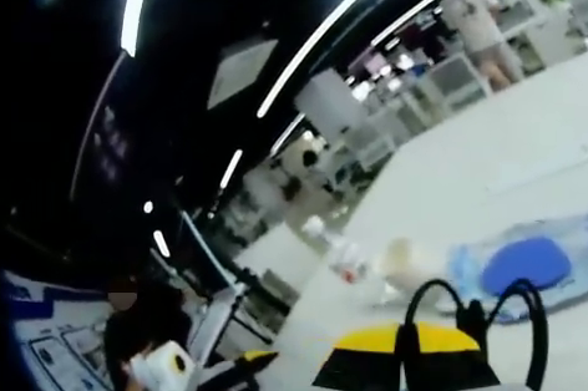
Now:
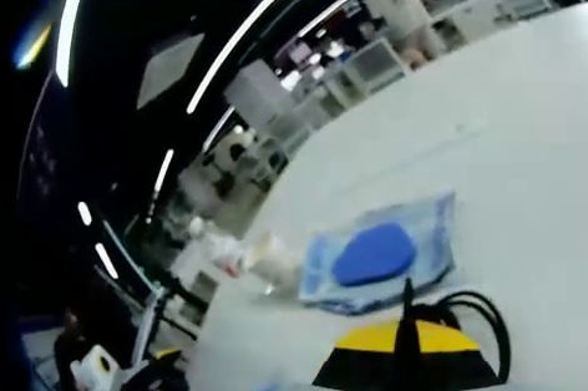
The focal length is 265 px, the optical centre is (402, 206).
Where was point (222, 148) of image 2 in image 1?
[290, 153]
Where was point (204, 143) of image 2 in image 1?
[273, 147]
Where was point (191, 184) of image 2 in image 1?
[257, 185]
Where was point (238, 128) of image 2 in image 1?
[307, 135]
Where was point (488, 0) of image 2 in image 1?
[559, 15]
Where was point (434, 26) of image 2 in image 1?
[508, 42]
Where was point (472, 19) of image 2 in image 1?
[544, 34]
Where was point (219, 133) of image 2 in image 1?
[288, 138]
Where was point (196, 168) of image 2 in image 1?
[263, 170]
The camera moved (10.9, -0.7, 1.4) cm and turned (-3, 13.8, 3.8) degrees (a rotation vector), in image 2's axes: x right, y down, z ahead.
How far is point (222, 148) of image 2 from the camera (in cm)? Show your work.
Match in image 1: (290, 153)
Lens distortion: too large to triangulate
Estimated depth ≈ 438.3 cm
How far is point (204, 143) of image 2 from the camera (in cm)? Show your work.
Match in image 1: (273, 147)
Lens distortion: too large to triangulate
Estimated depth ≈ 426.2 cm
